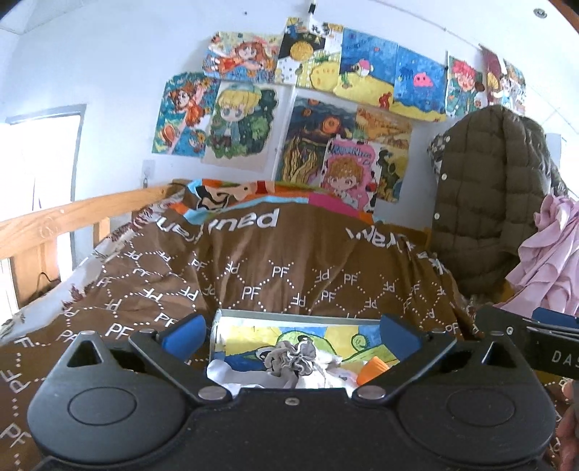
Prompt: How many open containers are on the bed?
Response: Just one.

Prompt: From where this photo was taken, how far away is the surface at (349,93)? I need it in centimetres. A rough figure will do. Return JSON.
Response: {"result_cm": 96}

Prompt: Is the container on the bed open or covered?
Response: It is open, with its contents showing.

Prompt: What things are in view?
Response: A bed with a brown patterned cover, an open container of items, colorful pictures on the wall, a dark quilted item, pink fabric and a black gripper.

